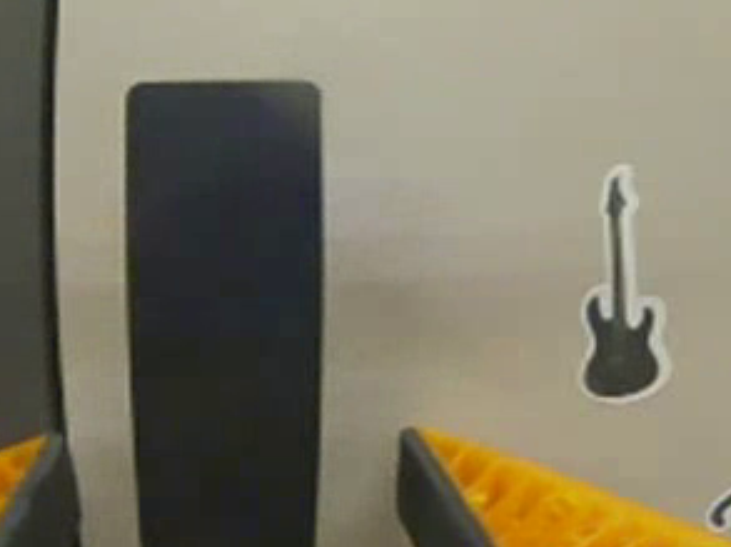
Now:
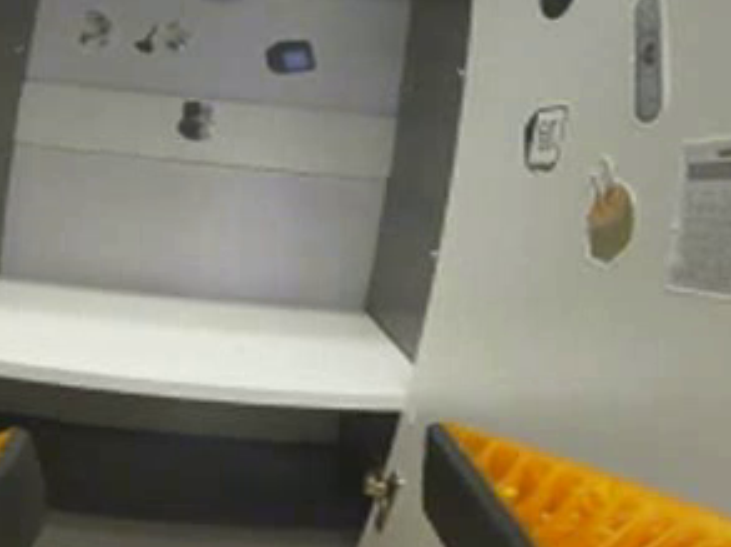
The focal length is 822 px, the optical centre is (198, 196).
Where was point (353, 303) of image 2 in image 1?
hidden
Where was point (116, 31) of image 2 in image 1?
hidden
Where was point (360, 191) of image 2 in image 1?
hidden
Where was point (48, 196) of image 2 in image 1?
hidden
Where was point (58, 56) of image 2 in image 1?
hidden
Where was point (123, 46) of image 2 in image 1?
hidden
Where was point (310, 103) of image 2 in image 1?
hidden
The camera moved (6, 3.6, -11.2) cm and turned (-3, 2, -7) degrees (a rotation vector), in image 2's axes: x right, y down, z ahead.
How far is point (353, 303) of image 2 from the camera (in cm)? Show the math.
Same point in image 1: hidden, so can't triangulate
Depth by eye: about 31.5 cm
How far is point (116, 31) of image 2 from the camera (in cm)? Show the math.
Same point in image 1: hidden, so can't triangulate
Depth by eye: about 31.1 cm
